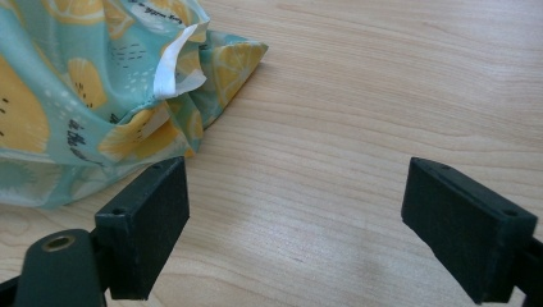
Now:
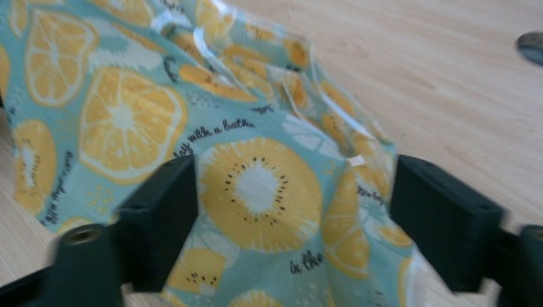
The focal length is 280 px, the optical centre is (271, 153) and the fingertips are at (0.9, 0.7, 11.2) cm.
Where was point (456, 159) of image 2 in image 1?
[286, 11]
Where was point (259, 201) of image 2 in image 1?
out of view
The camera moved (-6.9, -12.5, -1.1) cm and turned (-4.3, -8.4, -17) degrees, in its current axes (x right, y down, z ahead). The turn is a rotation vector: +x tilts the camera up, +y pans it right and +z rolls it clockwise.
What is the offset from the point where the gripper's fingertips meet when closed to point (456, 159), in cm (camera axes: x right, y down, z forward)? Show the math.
Match in image 1: (286, 11)
Lens distortion: small
With the camera's turn undone = (286, 11) rotated by (4.3, 8.4, 17) degrees = (376, -3)
Disparity in y = -3 - 159 = -162 px
Pixels from centre = -3 - 153 = -156 px
Depth = (focal length * move down - pixels from centre * move ahead) / disparity = (280 * (-12.5) - (-156) * (-1.1)) / (-162) = (-3500 - 171.6) / (-162) = -3671.6 / (-162) = 22.7 cm
Right of the camera ≈ 15.2 cm
Down from the camera ≈ 0.5 cm
From the fingertips = (right, down, depth) - fingertips = (15.2, 0.5, 22.7) - (0.9, 0.7, 11.2) = (14.3, -0.2, 11.5) cm
Between the fingers? no
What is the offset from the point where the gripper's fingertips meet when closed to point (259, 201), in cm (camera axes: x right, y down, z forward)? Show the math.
Match in image 1: out of view, so can't triangulate
Depth by eye ≈ 11.6 cm
Right of the camera = (x - centre x) * depth / focal length = (259 - 271) * 11.6 / 280 = -0.5 cm
Down from the camera = (y - centre y) * depth / focal length = (201 - 153) * 11.6 / 280 = 2.0 cm
From the fingertips = (right, down, depth) - fingertips = (-0.5, 2.0, 11.6) - (0.9, 0.7, 11.2) = (-1.4, 1.3, 0.4) cm
Between the fingers? maybe
